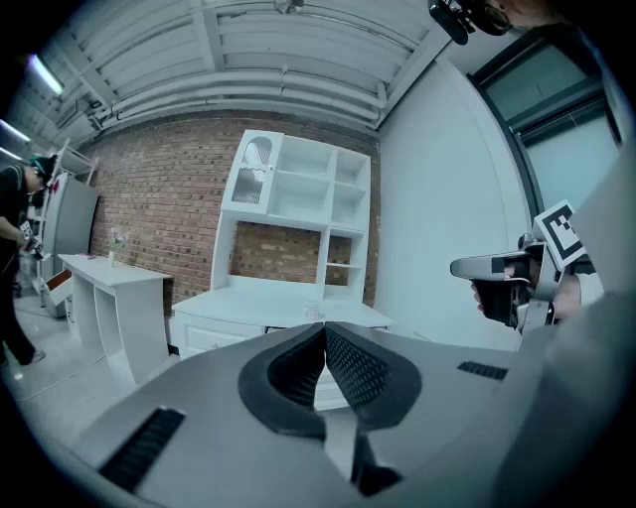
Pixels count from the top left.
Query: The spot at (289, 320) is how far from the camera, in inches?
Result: Approximately 22.0 inches.
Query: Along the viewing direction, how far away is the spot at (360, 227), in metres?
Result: Approximately 1.026 metres.
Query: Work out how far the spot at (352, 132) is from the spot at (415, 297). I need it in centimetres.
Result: Approximately 176.1 centimetres.
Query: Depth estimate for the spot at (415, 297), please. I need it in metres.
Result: Approximately 0.921 metres.
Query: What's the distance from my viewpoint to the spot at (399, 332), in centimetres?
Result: Approximately 98.9 centimetres.
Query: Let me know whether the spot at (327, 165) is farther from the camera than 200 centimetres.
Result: No.
